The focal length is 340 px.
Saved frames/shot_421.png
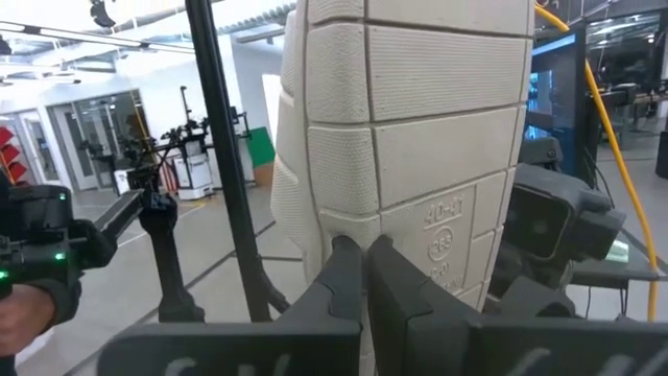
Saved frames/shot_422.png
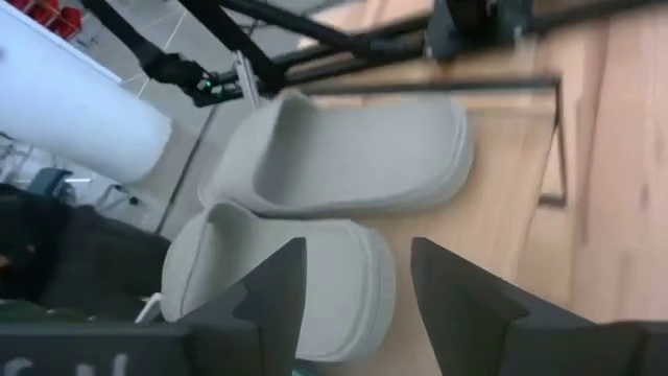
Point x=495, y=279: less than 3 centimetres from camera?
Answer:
no
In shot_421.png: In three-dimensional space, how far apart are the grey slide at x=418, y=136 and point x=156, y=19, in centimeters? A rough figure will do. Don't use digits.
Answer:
five hundred eighty centimetres
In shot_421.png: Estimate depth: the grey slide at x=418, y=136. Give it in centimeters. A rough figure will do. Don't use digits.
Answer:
eleven centimetres
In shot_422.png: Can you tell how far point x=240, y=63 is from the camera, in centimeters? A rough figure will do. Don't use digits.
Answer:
sixty centimetres
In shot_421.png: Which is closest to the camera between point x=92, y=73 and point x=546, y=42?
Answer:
point x=546, y=42
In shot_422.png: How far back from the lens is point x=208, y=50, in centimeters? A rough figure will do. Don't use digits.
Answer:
three hundred twenty-five centimetres
